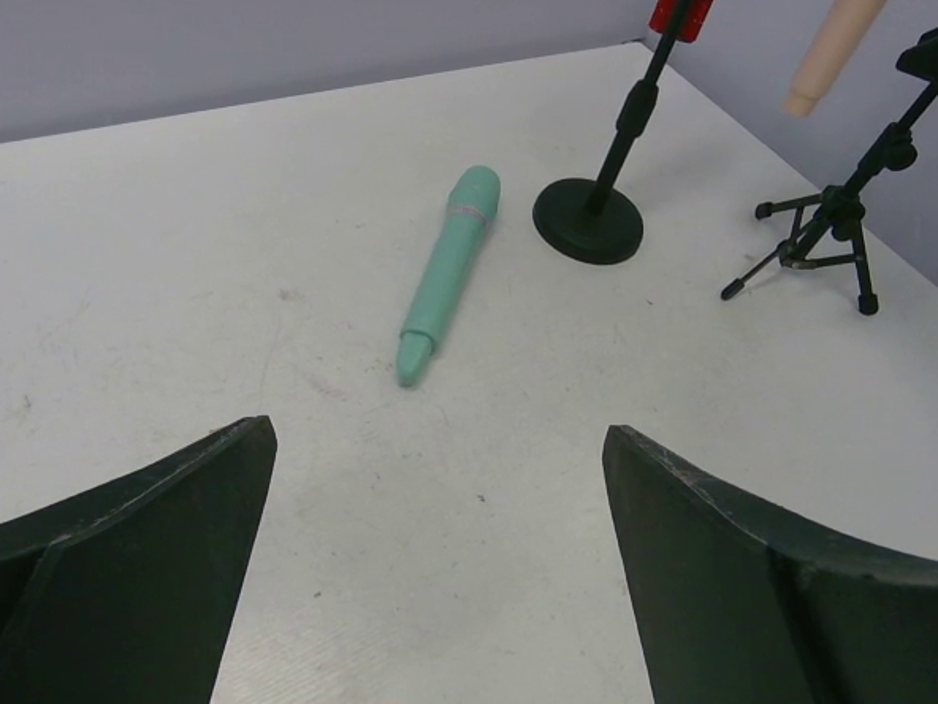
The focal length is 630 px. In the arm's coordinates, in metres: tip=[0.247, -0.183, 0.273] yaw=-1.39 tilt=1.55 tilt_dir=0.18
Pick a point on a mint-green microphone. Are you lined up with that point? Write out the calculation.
Mint-green microphone: at (471, 206)
Going straight down, the gripper lands at: (367, 672)
Gap right in the picture ≈ 0.050 m
Gap up in the picture ≈ 0.360 m
Picture right, in the arm's axes = (cos(yaw), sin(yaw)) = (cos(-1.39), sin(-1.39)) = (0.180, -0.984)
Picture up, in the arm's axes = (-sin(yaw), cos(yaw)) = (0.984, 0.180)
Move = gap right · picture right + gap up · picture up = 0.050 · (0.180, -0.984) + 0.360 · (0.984, 0.180) = (0.363, 0.016) m
New position = tip + move = (0.247, -0.183) + (0.363, 0.016) = (0.610, -0.167) m
Length of the move = √(0.363² + 0.016²) = 0.363 m
Lined up (within 0.02 m)? 0.363 ≥ 0.02, so no
